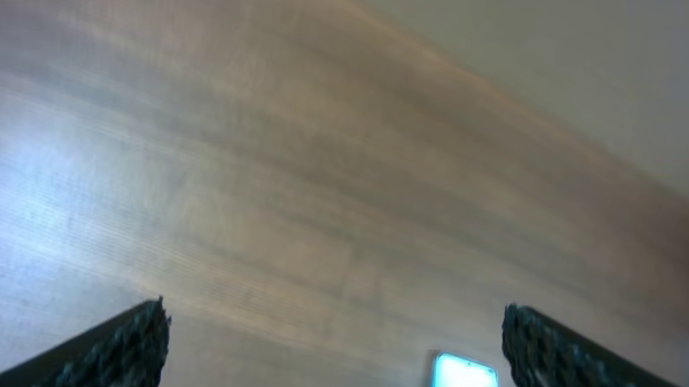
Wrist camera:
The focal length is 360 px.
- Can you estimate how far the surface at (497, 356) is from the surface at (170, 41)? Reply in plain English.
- Close to 45 cm.
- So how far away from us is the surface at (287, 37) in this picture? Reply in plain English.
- Estimated at 38 cm.
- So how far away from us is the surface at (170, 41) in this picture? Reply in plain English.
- It's roughly 33 cm from the lens.
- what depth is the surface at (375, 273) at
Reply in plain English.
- The camera is 34 cm from the surface at (375, 273).
